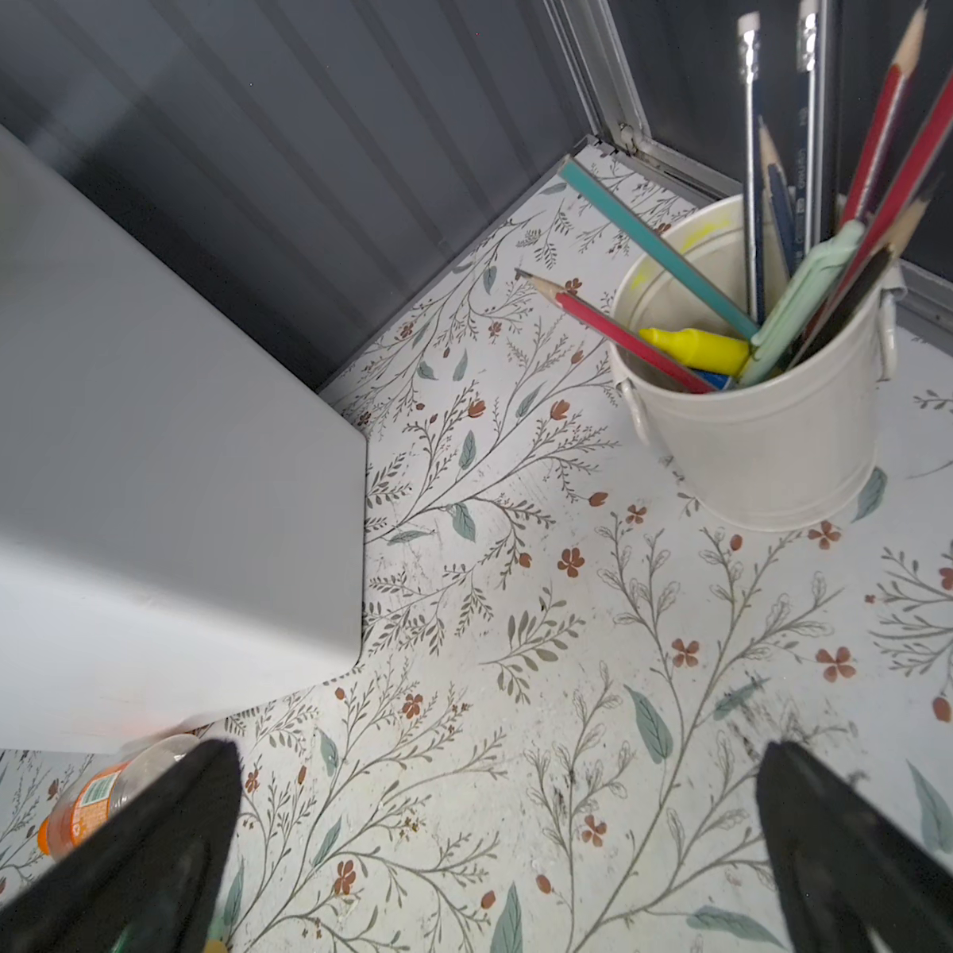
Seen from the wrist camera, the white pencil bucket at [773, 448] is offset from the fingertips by 108 mm right.
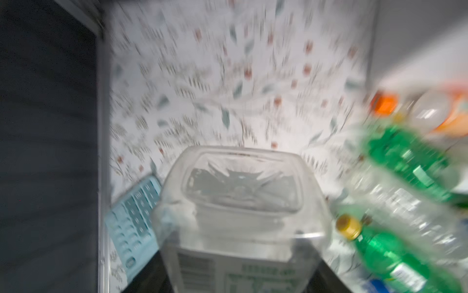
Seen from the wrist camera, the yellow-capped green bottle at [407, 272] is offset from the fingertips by 214 mm right.
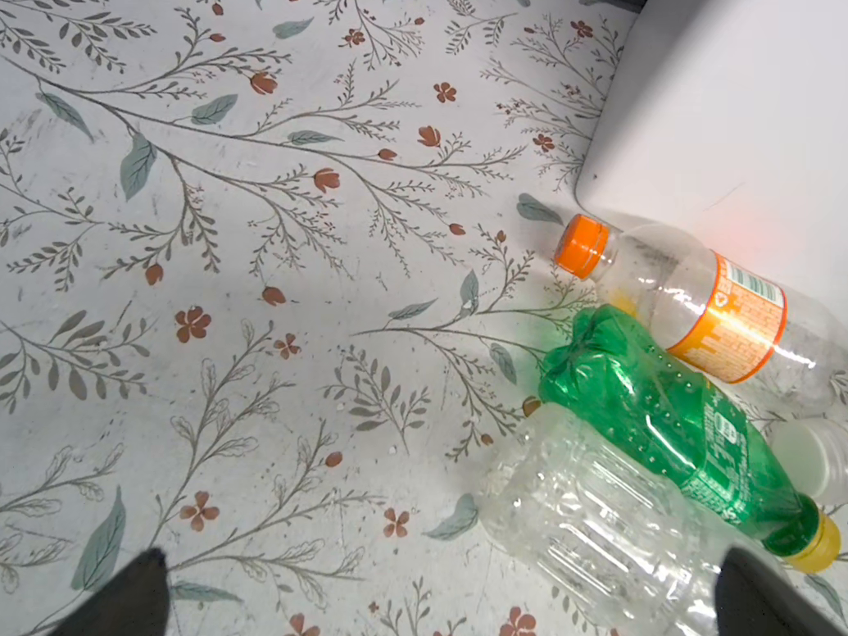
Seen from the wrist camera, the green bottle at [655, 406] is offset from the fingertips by 102 mm right.
